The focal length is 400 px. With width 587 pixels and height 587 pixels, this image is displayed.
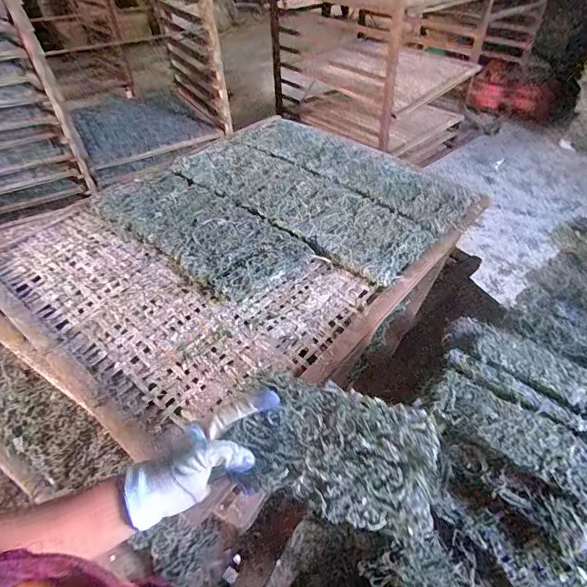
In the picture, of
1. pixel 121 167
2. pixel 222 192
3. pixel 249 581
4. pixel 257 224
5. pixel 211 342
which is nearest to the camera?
pixel 249 581

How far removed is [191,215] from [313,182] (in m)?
0.324

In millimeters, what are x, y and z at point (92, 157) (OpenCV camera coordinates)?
(-1146, -780, 2310)

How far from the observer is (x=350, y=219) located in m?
0.909

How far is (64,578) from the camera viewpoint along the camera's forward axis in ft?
0.877

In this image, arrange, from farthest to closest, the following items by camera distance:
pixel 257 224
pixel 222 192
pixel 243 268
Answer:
pixel 222 192
pixel 257 224
pixel 243 268

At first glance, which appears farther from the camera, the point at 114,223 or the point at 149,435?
the point at 114,223

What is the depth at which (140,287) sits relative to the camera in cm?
78.6

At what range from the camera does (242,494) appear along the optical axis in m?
0.569

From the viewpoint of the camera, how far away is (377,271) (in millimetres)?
800

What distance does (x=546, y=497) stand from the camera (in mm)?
461

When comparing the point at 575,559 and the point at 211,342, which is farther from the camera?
the point at 211,342

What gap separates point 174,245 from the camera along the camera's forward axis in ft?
2.782

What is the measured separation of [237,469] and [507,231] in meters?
2.616

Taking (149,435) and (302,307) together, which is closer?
(149,435)

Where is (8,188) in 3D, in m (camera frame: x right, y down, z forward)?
(-1.524, -0.568, 2.202)

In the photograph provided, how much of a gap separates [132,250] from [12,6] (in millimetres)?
1746

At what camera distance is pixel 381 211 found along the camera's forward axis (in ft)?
3.021

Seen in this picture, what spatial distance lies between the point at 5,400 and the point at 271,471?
21.96 inches

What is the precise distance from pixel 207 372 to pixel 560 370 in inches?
20.52

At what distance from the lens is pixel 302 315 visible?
0.728m

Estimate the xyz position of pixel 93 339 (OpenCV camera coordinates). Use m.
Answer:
(-0.344, 0.078, 0.713)

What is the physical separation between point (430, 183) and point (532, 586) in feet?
2.865
